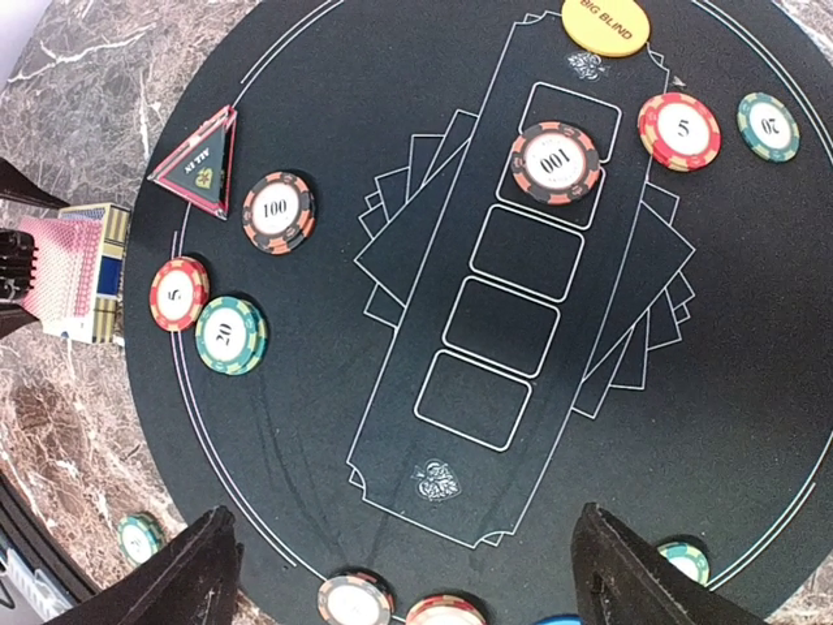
> If you cut the photo in half but wanted to keep the triangular marker at (195, 172), which half would you keep, left or right?
Left
> If the image were mirrored left to right before planning, on which side, left or right, would the triangular marker at (195, 172) appear?
Right
> Under the convention that brightness falls off with distance from the lens in a depth image, which object shows up more dimly, the triangular marker at (195, 172) or the green chip at (693, 563)?
The triangular marker
> Is the green chip at (693, 563) neither left of the centre nor in the exact middle of the photo?
Yes
> If the green chip at (693, 563) and the triangular marker at (195, 172) swapped places, would the green chip at (693, 563) look smaller to the camera afterward?
Yes
